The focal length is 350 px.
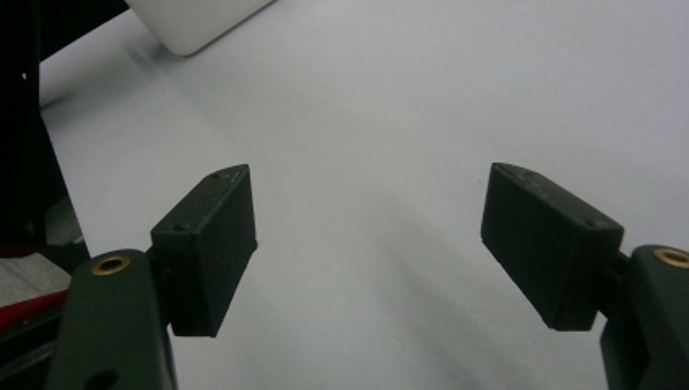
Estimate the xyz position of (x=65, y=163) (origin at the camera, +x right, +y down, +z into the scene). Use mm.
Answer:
(-239, -28, 302)

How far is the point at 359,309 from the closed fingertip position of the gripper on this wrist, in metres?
0.061

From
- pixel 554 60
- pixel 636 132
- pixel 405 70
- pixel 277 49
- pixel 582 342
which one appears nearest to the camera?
pixel 582 342

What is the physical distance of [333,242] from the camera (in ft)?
0.591

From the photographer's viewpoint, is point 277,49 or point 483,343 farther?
point 277,49

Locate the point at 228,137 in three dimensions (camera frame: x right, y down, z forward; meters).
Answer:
(-0.083, -0.043, 0.256)

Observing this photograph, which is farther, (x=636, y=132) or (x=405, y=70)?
(x=405, y=70)

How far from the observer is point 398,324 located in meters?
0.147

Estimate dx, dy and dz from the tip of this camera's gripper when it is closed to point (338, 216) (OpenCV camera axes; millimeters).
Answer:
(-11, 3, 76)

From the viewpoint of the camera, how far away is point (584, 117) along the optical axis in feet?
0.595

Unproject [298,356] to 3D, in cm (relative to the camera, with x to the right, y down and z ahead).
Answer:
(-1.9, 6.9, 15.1)

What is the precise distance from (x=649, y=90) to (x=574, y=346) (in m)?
0.142

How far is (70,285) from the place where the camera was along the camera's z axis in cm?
6.5

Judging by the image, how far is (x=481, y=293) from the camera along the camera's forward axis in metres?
0.145

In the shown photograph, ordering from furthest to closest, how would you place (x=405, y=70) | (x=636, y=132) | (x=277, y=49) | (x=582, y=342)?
(x=277, y=49) → (x=405, y=70) → (x=636, y=132) → (x=582, y=342)

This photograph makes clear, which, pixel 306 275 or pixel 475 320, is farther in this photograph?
pixel 306 275

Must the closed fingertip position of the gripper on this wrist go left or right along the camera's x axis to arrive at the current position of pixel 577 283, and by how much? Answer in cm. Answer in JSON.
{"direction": "right", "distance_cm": 4.0}

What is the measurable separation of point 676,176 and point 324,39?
0.250 meters

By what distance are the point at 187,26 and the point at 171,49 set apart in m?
0.031

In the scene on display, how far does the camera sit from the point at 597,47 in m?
0.207

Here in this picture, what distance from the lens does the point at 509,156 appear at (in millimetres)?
180

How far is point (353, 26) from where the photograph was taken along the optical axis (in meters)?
0.298

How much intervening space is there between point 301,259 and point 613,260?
134mm

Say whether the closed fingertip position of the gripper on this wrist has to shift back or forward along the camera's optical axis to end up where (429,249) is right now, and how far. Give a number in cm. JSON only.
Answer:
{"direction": "forward", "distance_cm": 5.0}

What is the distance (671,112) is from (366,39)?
0.198 m

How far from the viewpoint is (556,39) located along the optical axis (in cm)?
22.1

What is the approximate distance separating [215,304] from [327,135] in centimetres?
16.3
